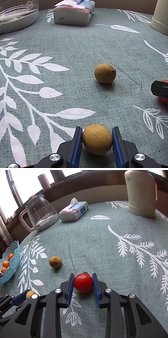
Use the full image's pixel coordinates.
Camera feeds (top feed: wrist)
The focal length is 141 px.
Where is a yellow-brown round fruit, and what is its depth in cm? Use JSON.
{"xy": [97, 139], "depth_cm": 10.7}
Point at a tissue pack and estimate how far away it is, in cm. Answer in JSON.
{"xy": [74, 11], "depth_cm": 29.5}
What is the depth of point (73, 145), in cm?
9.1
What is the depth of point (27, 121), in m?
0.14
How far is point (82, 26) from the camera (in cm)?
31.6
